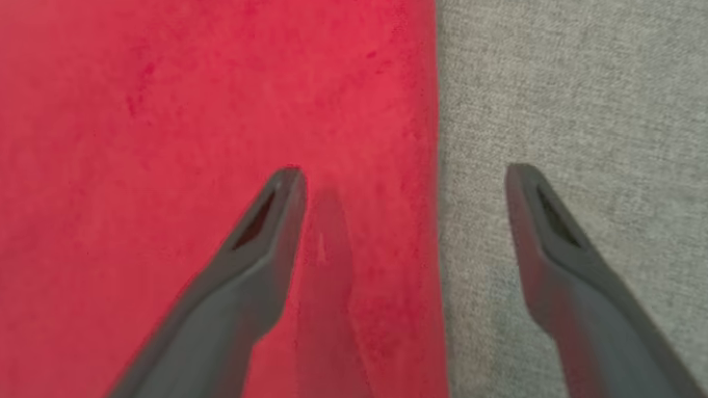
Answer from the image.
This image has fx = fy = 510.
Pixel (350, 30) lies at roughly 14.8 cm from the camera.
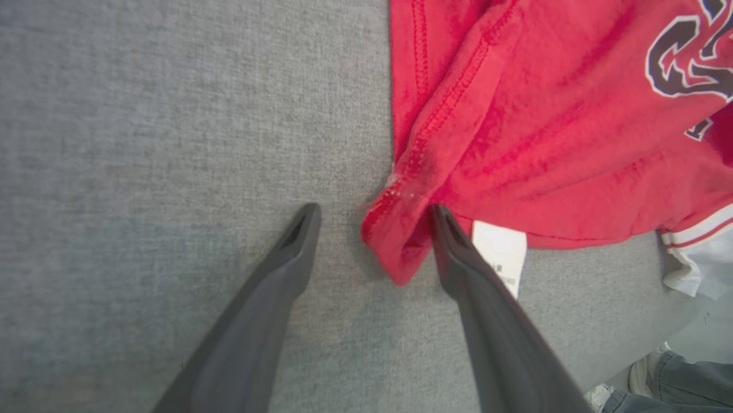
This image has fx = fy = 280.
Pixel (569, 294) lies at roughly 16.9 cm from the camera.
